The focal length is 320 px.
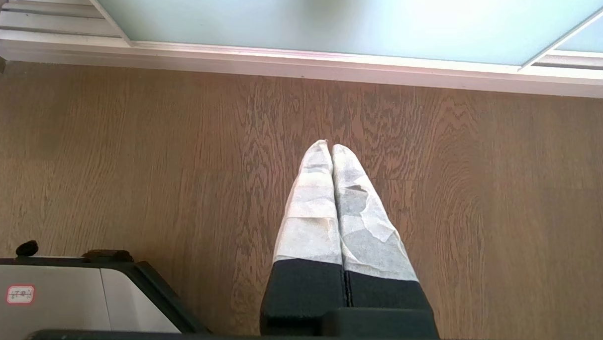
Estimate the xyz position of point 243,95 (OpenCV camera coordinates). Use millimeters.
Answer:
(-137, -174, 750)

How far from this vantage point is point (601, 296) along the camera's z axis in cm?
71.0

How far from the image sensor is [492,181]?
73.5 centimetres

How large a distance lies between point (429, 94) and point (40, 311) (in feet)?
2.69

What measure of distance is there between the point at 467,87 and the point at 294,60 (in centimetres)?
42.2

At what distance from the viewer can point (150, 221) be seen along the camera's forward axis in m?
0.69

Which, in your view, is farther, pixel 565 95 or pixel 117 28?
pixel 565 95

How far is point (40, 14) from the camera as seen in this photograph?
686 millimetres

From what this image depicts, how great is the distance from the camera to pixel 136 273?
0.44 m

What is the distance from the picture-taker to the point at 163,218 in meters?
0.69

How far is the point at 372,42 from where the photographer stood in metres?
0.64

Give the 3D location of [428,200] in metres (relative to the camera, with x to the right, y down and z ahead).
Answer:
(0.286, 0.069, 0.719)

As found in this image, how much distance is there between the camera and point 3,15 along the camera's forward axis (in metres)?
0.68

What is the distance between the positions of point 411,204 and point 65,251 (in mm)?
755

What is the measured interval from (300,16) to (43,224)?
2.258ft

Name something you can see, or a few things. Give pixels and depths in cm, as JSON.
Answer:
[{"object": "door", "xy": [302, 20], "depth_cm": 59.1}]
